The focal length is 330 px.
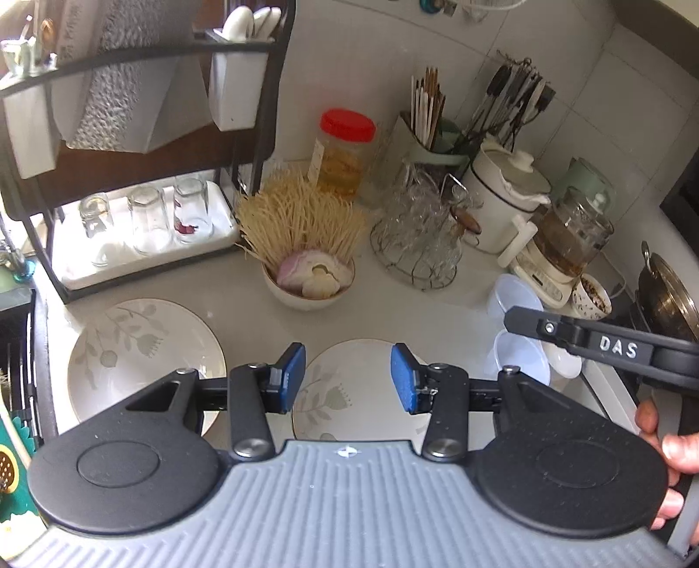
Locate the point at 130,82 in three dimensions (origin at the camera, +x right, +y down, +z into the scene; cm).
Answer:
(-19.5, -17.6, 19.9)

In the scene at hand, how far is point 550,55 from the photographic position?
61.9 cm

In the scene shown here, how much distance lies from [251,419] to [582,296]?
765mm

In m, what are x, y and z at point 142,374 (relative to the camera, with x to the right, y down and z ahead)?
(-0.230, 0.102, 0.302)

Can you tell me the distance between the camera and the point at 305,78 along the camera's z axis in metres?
0.439

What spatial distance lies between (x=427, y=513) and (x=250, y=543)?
2.9cm

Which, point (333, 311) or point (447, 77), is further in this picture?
point (447, 77)

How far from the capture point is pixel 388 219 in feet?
1.589

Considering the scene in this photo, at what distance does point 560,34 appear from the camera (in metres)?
0.560

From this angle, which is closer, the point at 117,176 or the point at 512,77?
the point at 117,176

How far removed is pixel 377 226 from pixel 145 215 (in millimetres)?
384

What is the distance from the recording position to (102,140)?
0.226m

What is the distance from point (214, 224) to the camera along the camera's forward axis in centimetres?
45.6

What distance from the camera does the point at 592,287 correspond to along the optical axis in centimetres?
65.9

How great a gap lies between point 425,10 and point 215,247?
1.740ft

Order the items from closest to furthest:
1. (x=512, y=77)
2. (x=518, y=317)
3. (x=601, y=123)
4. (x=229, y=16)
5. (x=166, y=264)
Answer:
(x=518, y=317) → (x=229, y=16) → (x=166, y=264) → (x=512, y=77) → (x=601, y=123)

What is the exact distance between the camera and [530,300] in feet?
1.806

